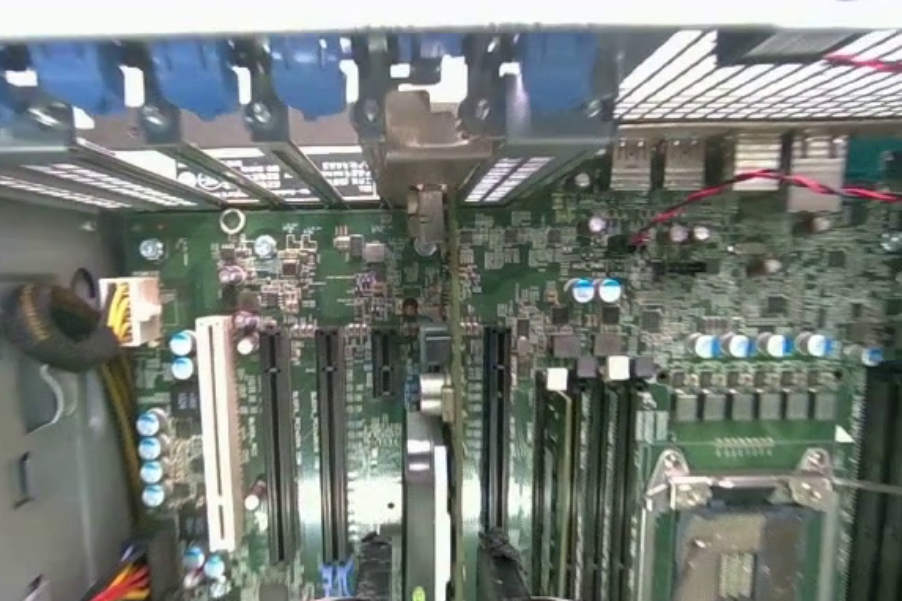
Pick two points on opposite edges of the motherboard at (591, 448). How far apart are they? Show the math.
Real size ≈ 26.9 cm
Edges: (146, 482), (858, 428)
Apparent size = √((858 − 146)² + (482 − 428)²) = 714 px
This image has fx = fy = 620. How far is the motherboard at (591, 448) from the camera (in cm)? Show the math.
Depth = focal length × real size ÷ apparent size = 620 × 26.9 ÷ 714 = 23.4 cm
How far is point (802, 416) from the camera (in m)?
0.23
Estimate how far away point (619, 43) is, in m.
0.10
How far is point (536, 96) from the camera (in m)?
0.11
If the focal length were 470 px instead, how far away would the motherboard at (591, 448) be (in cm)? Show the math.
Depth = focal length × real size ÷ apparent size = 470 × 26.9 ÷ 714 = 17.7 cm
